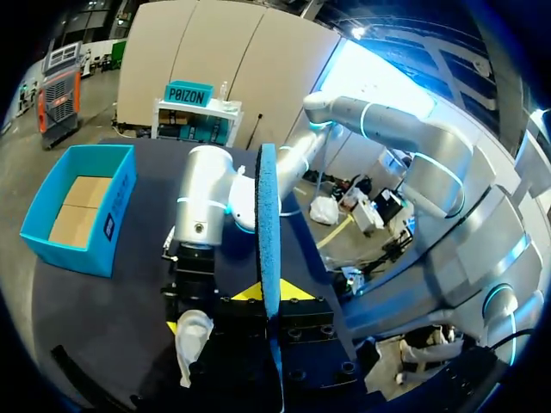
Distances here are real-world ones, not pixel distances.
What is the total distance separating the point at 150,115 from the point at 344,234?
2787 millimetres

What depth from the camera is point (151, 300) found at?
31.2 centimetres

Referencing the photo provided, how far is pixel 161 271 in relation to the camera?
371 mm

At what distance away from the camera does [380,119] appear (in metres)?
0.309

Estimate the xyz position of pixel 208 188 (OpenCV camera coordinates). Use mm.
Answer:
(-116, -39, 308)

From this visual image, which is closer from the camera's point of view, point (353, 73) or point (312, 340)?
point (312, 340)

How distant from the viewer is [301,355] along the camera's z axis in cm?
5.4

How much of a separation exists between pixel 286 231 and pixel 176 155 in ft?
1.810

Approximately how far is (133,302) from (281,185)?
47.3cm

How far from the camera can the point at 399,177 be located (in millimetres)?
2323

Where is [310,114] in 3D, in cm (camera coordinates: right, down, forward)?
(11.0, -29.4, 49.1)

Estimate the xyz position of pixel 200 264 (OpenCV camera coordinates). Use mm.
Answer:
(-131, 95, 294)

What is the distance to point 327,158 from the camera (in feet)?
8.055

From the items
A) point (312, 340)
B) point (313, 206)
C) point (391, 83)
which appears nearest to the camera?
point (312, 340)

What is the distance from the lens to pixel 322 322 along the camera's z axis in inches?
2.89

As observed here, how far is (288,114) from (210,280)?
1953 millimetres

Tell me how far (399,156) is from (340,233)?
5.371 feet

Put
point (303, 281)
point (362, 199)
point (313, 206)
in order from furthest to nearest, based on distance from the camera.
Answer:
point (362, 199)
point (313, 206)
point (303, 281)

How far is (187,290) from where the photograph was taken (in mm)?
249

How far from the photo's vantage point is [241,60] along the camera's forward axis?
130.1cm

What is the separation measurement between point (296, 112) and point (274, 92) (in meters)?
0.345

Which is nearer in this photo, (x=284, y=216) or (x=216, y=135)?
(x=284, y=216)

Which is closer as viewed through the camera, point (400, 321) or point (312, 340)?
point (312, 340)
